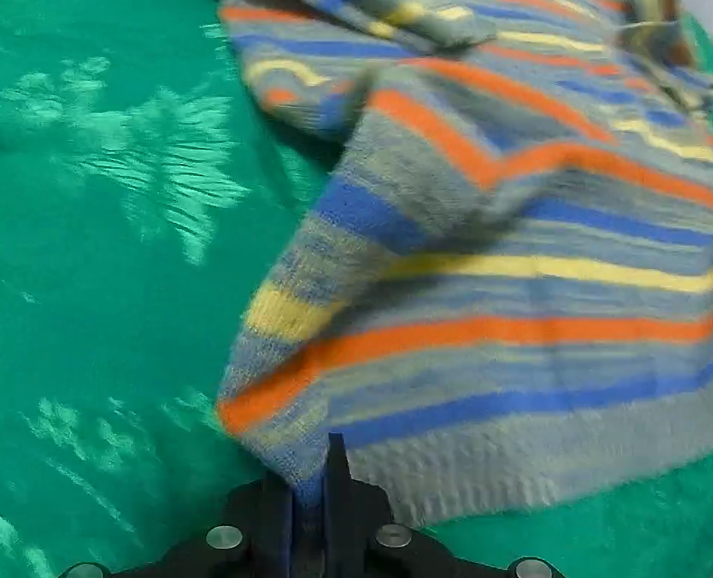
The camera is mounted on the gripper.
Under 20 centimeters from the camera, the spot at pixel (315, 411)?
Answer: yes
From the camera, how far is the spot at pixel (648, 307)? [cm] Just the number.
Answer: 16
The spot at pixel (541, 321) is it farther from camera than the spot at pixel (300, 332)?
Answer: yes
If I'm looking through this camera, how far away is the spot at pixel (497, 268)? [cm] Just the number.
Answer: 15
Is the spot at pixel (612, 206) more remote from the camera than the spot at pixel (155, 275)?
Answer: yes
